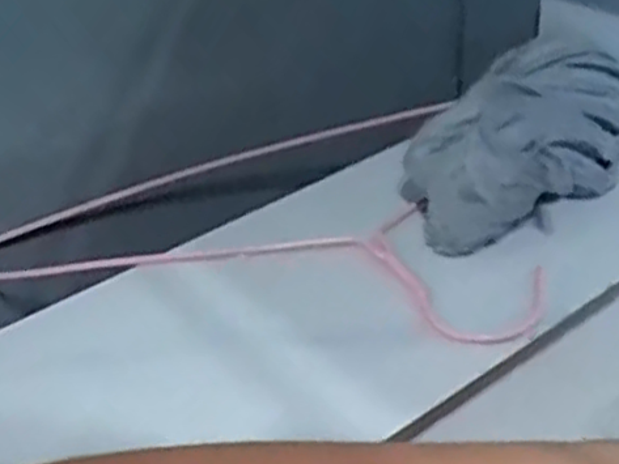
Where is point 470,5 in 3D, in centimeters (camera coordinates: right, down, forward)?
(12.2, -17.2, 66.1)

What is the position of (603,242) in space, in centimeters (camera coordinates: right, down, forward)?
(15.3, 0.6, 45.6)

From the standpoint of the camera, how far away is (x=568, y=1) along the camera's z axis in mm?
591

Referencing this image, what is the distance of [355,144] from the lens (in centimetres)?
58.6

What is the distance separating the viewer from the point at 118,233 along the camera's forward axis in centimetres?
53.6

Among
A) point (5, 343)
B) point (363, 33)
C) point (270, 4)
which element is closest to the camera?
point (5, 343)

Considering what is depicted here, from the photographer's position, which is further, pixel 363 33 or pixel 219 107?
pixel 363 33

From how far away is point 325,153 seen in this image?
58.0cm

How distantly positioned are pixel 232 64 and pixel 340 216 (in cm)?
16.2

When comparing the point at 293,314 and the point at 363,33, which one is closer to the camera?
the point at 293,314

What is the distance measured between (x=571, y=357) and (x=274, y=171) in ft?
0.751

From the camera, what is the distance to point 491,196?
0.421 metres

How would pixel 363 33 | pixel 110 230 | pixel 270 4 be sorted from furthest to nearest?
pixel 363 33
pixel 270 4
pixel 110 230

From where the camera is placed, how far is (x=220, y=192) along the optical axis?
22.25 inches

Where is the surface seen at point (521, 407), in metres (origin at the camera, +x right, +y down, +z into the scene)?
(0.102, 0.084, 0.418)

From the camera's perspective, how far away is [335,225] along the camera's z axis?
1.615ft

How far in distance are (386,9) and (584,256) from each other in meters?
0.326

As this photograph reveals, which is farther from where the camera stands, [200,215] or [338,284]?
[200,215]

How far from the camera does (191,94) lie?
57.8cm

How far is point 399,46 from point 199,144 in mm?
211

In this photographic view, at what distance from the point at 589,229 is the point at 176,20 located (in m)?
0.262

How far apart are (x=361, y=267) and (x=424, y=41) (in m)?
0.354

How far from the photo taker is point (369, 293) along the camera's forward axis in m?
0.435
